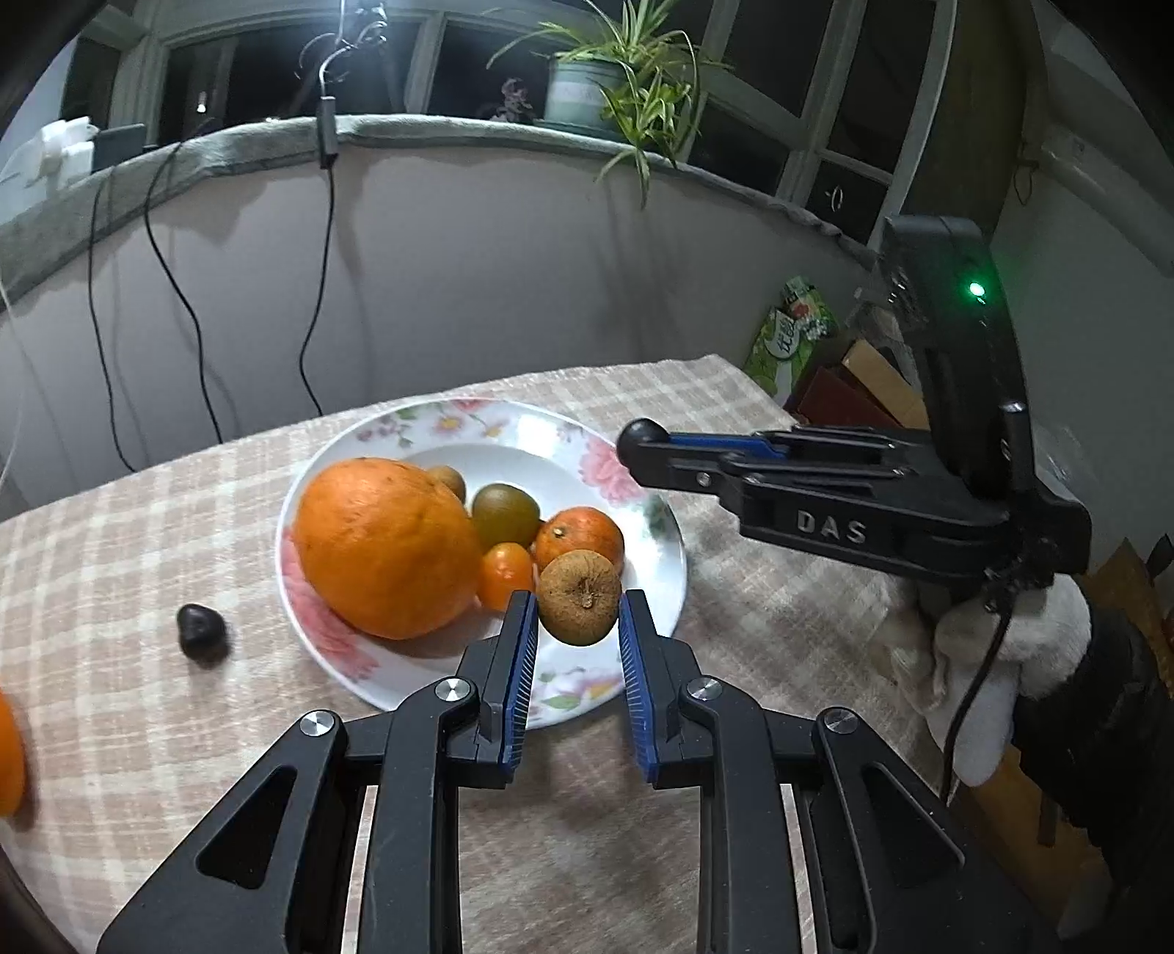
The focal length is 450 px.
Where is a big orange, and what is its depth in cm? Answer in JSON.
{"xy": [389, 548], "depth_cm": 12.6}
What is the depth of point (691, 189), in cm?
48.4
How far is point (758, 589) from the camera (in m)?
0.235
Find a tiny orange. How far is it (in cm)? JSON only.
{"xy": [507, 568], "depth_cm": 18.0}
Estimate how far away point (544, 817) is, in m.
0.131
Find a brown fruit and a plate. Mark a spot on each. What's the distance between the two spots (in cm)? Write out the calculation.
Brown fruit: at (580, 588), depth ≈ 12.1 cm
Plate: at (540, 452), depth ≈ 24.6 cm
Offset in the image plane ≈ 5.1 cm
Depth offset = 24.6 − 12.1 = 12.5 cm
Total distance = √(offset in the image plane² + depth offset²) = √(5.1² + 12.5²) = 13.5 cm
